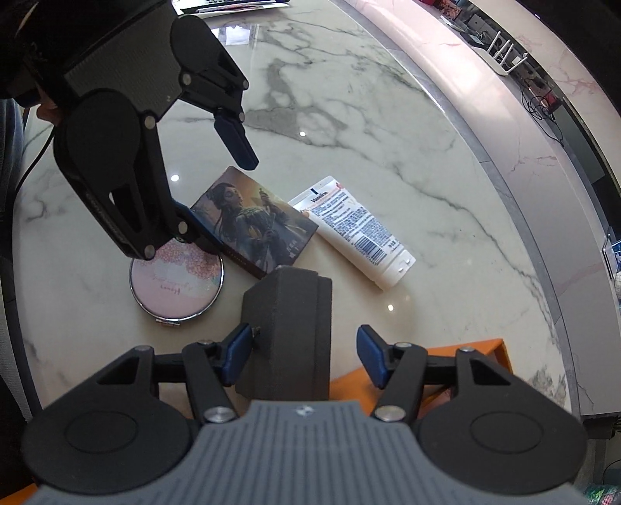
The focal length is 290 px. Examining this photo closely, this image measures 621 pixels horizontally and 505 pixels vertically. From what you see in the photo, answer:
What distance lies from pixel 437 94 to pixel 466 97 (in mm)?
151

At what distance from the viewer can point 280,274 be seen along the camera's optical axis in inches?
5.28

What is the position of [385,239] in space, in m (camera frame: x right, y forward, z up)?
(0.066, 0.233, 0.018)

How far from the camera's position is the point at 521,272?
31.4 cm

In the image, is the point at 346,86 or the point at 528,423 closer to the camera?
the point at 528,423

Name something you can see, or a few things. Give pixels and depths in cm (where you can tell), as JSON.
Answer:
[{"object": "dark grey box", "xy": [288, 330], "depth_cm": 12.5}, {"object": "round compact mirror", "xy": [177, 277]}]

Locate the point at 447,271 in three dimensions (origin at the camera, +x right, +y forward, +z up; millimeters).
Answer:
(145, 273, -10)

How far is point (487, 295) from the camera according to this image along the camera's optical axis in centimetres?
28.0

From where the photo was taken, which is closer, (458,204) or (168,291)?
(168,291)

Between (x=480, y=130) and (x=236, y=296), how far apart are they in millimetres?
1371

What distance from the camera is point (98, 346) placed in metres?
0.17

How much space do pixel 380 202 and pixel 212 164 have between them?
0.16 m

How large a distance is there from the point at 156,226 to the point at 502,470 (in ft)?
0.53

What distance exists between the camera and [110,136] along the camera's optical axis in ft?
0.33

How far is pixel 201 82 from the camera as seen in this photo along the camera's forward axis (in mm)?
143

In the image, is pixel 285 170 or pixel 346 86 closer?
pixel 285 170

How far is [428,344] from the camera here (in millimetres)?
240

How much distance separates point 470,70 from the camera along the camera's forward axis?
0.96 metres
